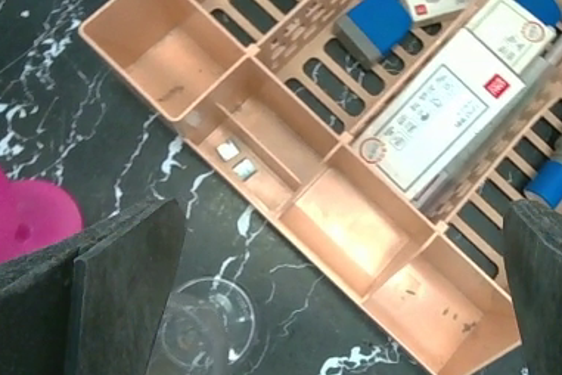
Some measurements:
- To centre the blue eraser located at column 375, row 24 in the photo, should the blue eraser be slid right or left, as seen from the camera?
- left
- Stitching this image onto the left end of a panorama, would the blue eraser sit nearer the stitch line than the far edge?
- yes
